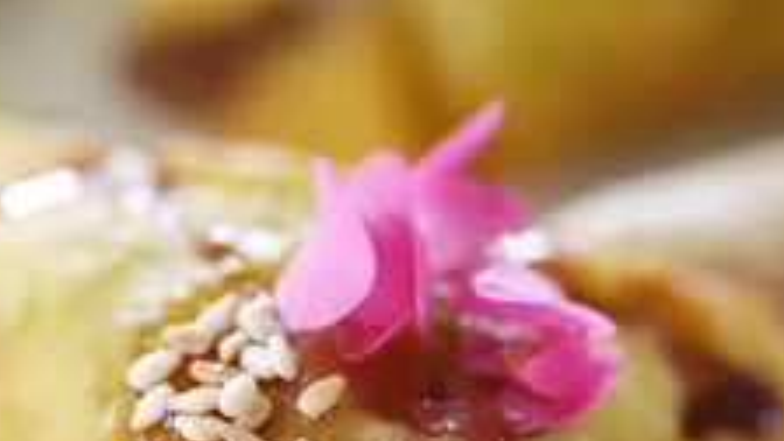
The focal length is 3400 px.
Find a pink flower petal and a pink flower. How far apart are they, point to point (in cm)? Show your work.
Pink flower petal: pixel (393, 257), depth ≈ 16.6 cm
Pink flower: pixel (456, 257), depth ≈ 17.0 cm
Gap across the image ≈ 0.3 cm
Depth gap = 17.0 - 16.6 = 0.4 cm
Total distance = √(gap across the image² + depth gap²) = √(0.3² + 0.4²) = 0.5 cm
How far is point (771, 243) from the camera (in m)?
0.209
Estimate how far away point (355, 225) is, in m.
0.165
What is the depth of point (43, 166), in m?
0.188
